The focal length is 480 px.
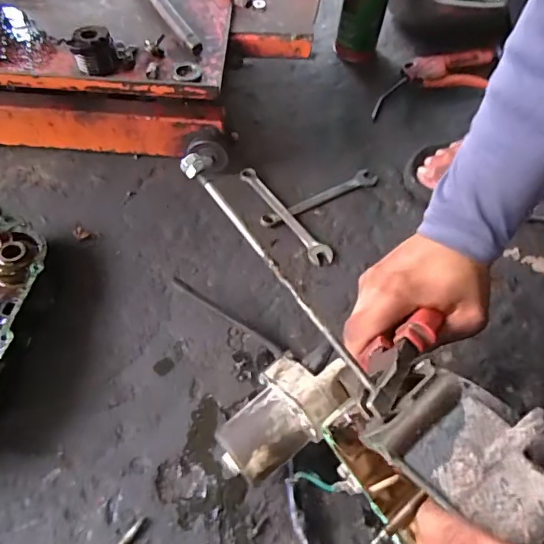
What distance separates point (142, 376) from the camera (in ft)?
1.447

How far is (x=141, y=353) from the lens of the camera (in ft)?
1.489

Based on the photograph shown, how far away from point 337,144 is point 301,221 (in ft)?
0.453

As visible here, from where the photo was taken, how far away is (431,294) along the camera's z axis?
33.3 cm

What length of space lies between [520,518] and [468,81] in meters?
0.634

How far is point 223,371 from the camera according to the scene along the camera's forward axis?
447 mm

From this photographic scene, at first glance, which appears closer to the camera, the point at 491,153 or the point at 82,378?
the point at 491,153

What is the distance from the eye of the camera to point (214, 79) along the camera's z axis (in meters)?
0.425

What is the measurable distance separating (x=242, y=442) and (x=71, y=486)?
15.2cm

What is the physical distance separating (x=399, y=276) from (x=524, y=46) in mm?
175

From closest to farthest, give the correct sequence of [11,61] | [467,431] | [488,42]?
[467,431] < [11,61] < [488,42]

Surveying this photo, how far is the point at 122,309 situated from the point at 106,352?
0.155 ft

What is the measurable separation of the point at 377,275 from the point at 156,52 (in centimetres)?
28.9

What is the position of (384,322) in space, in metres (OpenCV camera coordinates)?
(0.075, 0.033, 0.333)

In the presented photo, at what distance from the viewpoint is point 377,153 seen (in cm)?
61.3

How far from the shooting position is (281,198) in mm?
569

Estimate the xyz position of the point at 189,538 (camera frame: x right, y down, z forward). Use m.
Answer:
(-0.064, 0.202, 0.376)

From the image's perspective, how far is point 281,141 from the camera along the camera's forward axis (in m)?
0.622

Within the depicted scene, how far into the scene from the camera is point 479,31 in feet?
2.297

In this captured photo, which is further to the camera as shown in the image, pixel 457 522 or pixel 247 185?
pixel 247 185

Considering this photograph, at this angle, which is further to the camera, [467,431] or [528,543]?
[467,431]

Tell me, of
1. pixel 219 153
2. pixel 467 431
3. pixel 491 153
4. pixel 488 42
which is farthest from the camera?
pixel 488 42

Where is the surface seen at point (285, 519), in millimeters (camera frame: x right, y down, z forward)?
(9, 193, 391)
